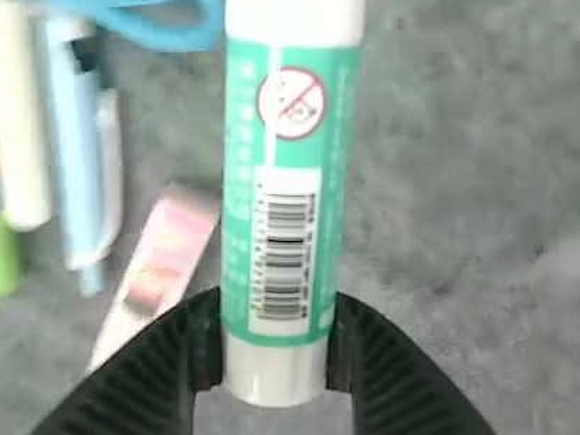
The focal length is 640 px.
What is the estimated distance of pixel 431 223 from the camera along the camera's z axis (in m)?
0.19

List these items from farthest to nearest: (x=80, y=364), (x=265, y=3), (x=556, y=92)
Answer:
(x=80, y=364) > (x=556, y=92) > (x=265, y=3)

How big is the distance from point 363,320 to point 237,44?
57 millimetres

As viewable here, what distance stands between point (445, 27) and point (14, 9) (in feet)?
0.37

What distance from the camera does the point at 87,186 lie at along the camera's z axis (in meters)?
0.18

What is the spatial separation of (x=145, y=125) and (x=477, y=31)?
94 mm

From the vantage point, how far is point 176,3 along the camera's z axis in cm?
16.9

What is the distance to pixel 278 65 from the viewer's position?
0.10 m

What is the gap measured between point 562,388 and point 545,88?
3.82 inches

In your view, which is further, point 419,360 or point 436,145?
point 436,145

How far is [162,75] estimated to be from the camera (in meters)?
0.18

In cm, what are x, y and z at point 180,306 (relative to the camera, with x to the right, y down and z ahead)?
(-2.1, 1.7, 12.5)

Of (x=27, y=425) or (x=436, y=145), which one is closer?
(x=436, y=145)

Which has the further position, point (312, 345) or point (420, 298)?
point (420, 298)

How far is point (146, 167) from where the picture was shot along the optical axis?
185mm

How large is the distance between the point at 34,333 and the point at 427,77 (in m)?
0.14

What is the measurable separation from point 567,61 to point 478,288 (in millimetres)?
70

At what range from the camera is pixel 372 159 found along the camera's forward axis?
18.1cm

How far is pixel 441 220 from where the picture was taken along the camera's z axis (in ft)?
0.61

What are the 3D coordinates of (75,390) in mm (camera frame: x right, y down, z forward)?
(-33, 26, 99)

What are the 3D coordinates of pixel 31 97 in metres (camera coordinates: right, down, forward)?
(-0.068, -0.032, 0.172)

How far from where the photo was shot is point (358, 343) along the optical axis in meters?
0.12

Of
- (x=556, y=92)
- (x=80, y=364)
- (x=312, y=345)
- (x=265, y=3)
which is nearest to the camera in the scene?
(x=265, y=3)
